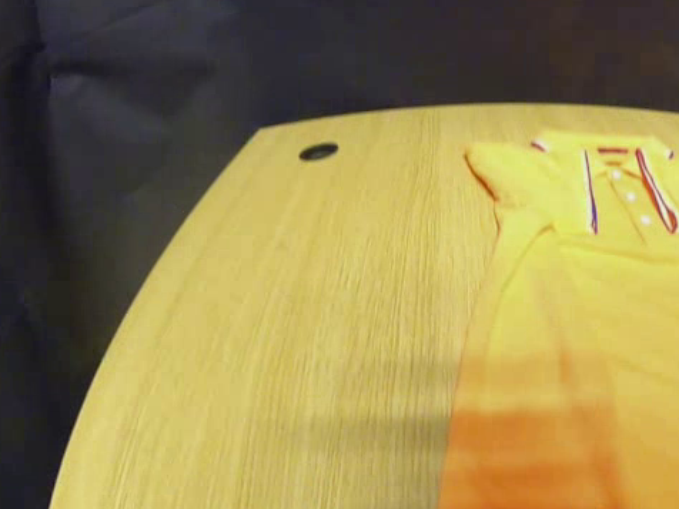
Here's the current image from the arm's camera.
Operator: Estimate how far from the lens the pale wood-grain desk at pixel (257, 365) is. Give it in centimeters. Answer in JSON.
Robot: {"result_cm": 26.8}
Operator: Which is nearer to the camera, would you say: the spot at pixel (268, 502) or the striped button placket at pixel (652, 186)? Answer in JSON.
Robot: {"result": "spot at pixel (268, 502)"}
Operator: Next, the distance between the striped button placket at pixel (652, 186) and the pale wood-grain desk at pixel (257, 365). Give it in centimeters. Answer in JSON.
Robot: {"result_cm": 37.7}
Operator: Tell me which of the spot at pixel (675, 255) and the spot at pixel (361, 34) is more distant from the lens. Answer in JSON.
Robot: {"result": "spot at pixel (361, 34)"}
